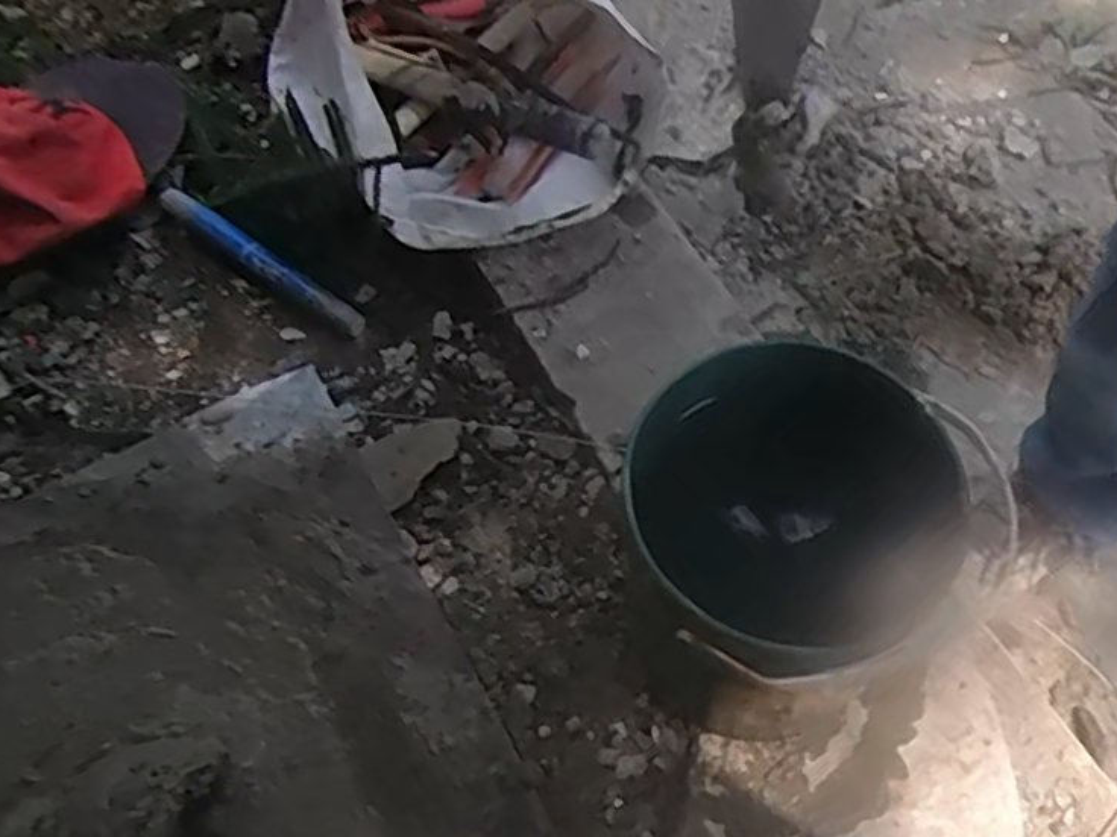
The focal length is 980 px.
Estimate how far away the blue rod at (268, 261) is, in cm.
84.5
